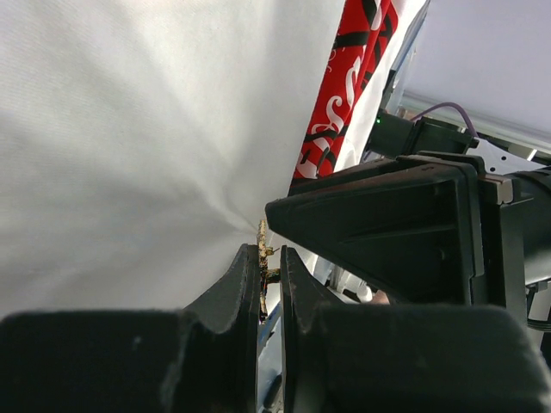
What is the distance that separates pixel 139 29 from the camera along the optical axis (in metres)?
0.095

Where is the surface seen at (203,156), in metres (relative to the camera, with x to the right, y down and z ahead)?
(-0.032, -0.023, 0.151)

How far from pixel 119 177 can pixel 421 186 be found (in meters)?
0.116

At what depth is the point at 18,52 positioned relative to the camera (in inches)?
2.80

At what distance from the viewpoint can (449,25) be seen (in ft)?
2.121

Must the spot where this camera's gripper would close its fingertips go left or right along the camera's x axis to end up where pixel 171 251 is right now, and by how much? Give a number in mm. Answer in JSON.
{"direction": "left", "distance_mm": 46}

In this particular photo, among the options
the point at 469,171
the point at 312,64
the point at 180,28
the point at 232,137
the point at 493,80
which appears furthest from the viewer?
the point at 493,80

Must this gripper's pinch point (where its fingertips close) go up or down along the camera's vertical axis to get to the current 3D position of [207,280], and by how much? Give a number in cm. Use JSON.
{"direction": "down", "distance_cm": 2.7}

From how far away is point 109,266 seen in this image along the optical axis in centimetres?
12.4

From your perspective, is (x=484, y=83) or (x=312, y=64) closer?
(x=312, y=64)

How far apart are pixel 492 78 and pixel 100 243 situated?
2.626 feet

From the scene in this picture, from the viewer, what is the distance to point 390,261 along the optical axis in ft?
0.503

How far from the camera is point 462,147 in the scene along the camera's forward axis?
446 mm

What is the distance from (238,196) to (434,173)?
10.8 cm

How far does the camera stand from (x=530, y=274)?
15.8 cm

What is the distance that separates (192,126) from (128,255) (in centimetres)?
5.7

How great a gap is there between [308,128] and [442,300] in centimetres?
14.0

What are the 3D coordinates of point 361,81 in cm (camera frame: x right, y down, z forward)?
(6.4, -9.6, 25.5)

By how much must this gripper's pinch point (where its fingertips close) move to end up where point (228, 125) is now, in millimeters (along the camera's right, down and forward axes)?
(-19, -57, 10)

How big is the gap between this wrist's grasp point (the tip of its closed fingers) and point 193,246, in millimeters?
48

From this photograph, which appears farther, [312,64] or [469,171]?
[312,64]

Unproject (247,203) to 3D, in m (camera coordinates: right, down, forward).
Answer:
(-0.018, -0.003, 0.217)

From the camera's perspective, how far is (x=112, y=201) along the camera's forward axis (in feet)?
0.370

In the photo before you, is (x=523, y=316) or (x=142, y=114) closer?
(x=142, y=114)

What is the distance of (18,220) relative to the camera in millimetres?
86

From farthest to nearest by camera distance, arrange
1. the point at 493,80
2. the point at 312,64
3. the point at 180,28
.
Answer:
the point at 493,80 > the point at 312,64 > the point at 180,28

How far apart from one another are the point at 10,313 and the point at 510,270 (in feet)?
0.595
